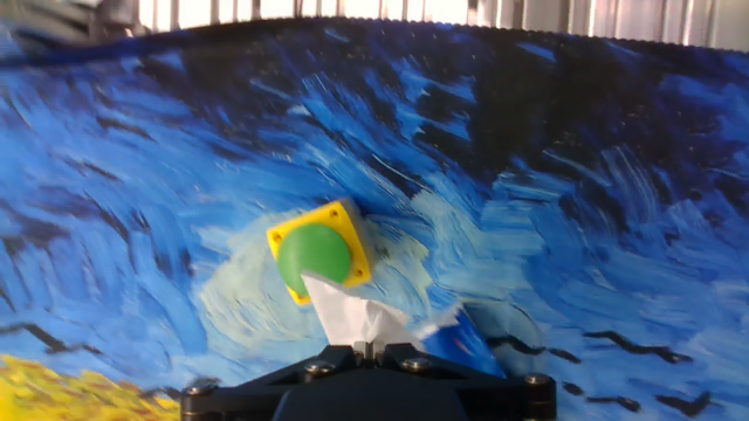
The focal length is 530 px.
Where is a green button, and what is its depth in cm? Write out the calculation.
Pixel: (313, 250)
Opposite edges: (279, 270), (346, 245)
Apparent size = √((346 - 279)² + (270 - 245)²) = 72 px
Actual size ≈ 5.6 cm
Depth = focal length × actual size / apparent size = 530 × 5.6 / 72 = 41.2 cm
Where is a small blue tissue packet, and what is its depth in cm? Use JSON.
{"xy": [451, 338], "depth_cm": 46.2}
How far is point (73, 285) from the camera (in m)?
0.531
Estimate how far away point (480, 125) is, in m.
0.472
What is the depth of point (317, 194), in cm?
49.4
